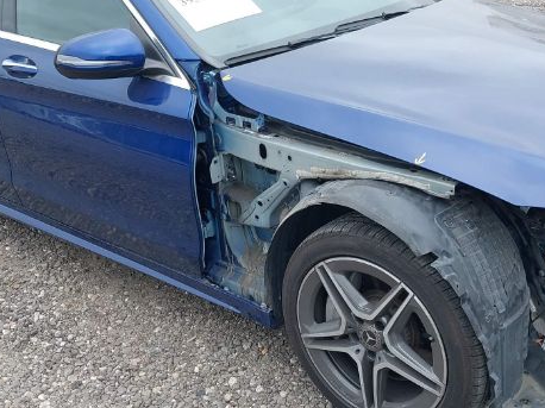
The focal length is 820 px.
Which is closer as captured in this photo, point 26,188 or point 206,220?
point 206,220

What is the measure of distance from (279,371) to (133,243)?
80cm

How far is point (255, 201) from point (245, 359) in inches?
29.3

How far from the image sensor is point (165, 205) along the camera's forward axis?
3172mm

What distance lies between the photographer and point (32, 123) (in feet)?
11.8

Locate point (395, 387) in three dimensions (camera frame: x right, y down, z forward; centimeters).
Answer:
(42, 62, 282)

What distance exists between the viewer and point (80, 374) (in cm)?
337

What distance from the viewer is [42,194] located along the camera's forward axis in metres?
3.78

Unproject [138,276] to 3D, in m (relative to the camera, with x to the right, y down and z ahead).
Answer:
(-0.65, 0.35, 4.04)

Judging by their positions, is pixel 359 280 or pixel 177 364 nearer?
pixel 359 280

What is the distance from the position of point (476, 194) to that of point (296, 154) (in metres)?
0.61

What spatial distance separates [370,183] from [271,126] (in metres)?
0.48

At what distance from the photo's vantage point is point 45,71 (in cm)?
345

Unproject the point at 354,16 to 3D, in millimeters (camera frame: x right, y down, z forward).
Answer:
(343, -792, 3445)

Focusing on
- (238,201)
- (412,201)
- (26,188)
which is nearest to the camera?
(412,201)

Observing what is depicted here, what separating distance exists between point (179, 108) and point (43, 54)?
872 mm

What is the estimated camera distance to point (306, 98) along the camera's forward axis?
2.76m

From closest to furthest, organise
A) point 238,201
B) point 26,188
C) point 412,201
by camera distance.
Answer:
1. point 412,201
2. point 238,201
3. point 26,188

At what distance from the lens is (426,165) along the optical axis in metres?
2.43

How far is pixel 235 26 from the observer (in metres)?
3.19

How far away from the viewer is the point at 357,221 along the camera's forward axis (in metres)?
2.65

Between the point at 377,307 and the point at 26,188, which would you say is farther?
the point at 26,188

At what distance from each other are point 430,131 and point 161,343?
5.29ft
